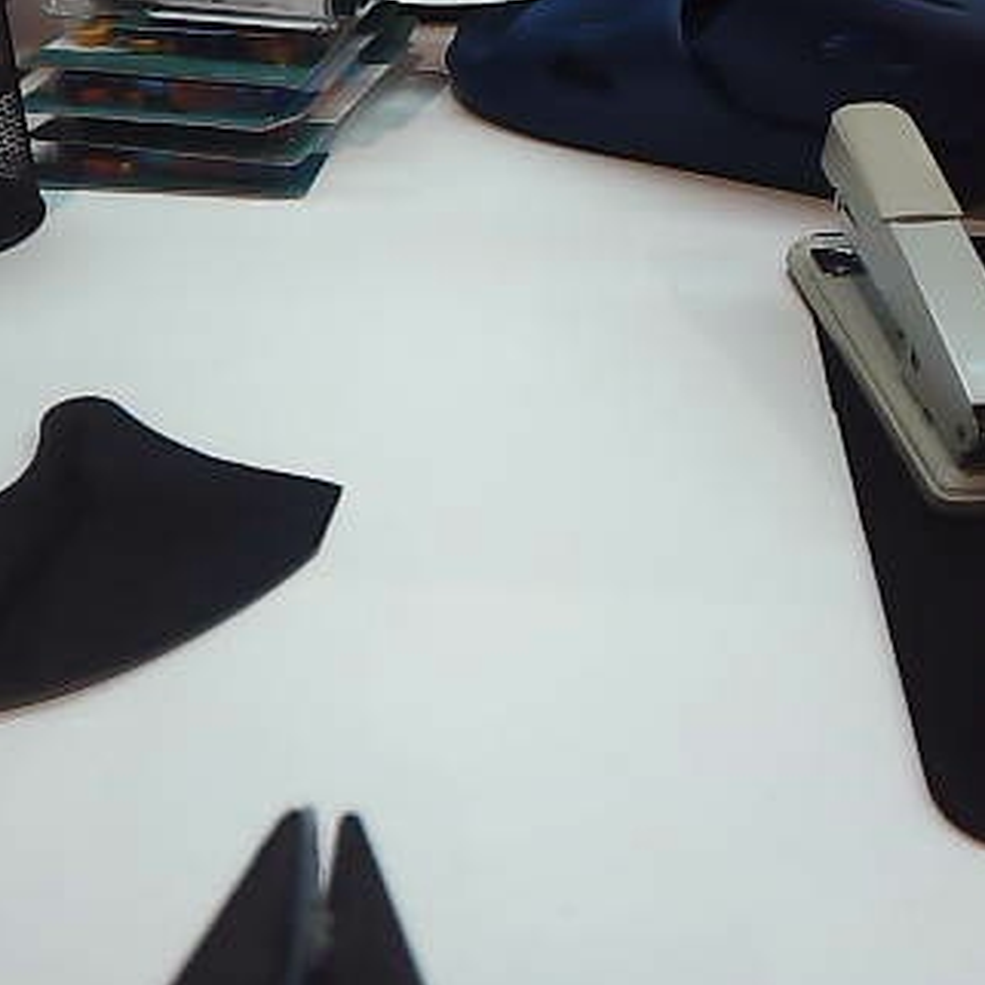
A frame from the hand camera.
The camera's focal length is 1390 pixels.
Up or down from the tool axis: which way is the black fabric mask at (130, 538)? down
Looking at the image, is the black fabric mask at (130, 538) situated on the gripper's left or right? left
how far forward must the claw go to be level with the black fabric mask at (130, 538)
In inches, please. 9.0
